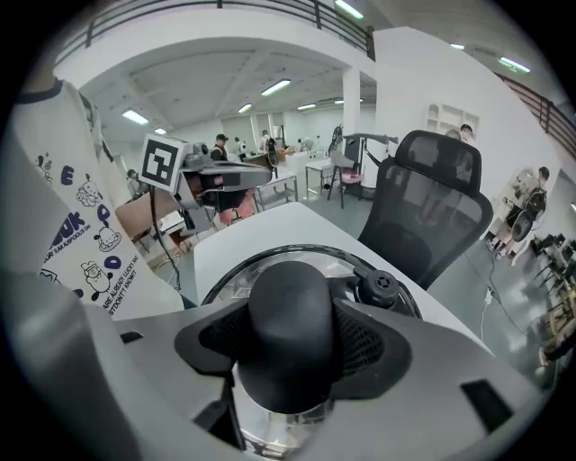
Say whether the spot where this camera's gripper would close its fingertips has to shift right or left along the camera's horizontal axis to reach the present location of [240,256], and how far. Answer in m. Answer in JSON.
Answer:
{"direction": "left", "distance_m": 0.199}

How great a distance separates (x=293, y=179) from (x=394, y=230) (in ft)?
7.139

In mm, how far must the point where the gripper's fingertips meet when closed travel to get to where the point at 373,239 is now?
726

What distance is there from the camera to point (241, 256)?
518 millimetres

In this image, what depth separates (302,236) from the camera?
0.579 meters

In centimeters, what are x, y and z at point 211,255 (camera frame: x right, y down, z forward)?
(-35.2, 10.1, 53.3)

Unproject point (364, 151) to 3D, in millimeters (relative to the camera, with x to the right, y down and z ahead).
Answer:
(1284, -1422, 2038)

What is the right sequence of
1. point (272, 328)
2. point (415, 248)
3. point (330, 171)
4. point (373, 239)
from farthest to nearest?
point (330, 171), point (373, 239), point (415, 248), point (272, 328)

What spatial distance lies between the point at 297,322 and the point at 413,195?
678 millimetres

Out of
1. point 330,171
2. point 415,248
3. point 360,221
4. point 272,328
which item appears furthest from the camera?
point 330,171

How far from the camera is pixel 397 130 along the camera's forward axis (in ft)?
7.401

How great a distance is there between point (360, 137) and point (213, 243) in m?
2.671

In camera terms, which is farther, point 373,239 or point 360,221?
point 360,221

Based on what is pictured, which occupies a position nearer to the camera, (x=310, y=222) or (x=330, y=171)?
(x=310, y=222)

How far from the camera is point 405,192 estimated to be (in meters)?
0.490

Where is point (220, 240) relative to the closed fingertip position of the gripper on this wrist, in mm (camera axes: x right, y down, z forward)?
(-333, -10, 496)

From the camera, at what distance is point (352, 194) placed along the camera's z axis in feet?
8.884

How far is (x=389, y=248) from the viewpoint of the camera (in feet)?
1.977

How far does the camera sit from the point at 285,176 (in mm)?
2378

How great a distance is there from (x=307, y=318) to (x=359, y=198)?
291.1cm

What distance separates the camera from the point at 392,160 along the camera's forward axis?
512 mm

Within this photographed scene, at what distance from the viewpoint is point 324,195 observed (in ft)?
9.194

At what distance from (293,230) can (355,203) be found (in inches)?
89.77

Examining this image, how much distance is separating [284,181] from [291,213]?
180.2 cm

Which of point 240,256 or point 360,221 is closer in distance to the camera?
point 240,256

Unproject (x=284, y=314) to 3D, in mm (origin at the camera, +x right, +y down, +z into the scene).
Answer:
(-5, 59, 88)
